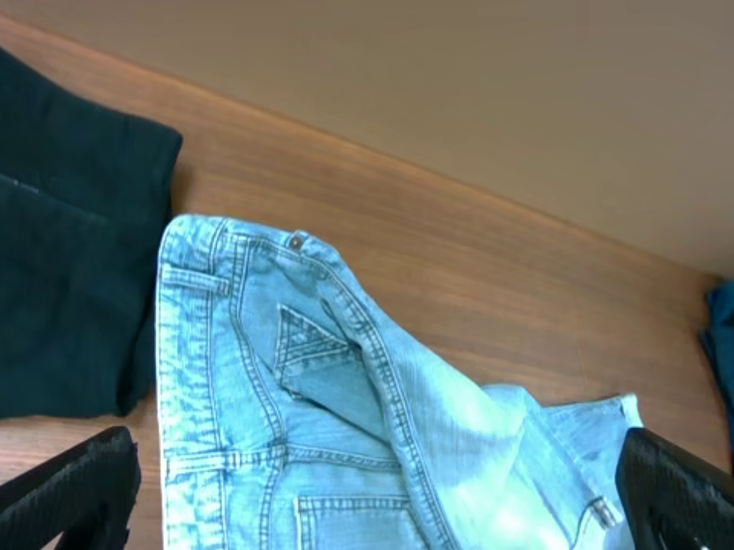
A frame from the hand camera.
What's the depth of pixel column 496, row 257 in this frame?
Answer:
60 cm
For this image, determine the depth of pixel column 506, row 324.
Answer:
56 cm
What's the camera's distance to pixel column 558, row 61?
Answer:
46 cm
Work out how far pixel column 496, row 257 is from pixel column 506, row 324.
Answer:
9 cm
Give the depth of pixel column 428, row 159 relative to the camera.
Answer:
60 cm
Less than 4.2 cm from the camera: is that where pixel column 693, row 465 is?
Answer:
nope
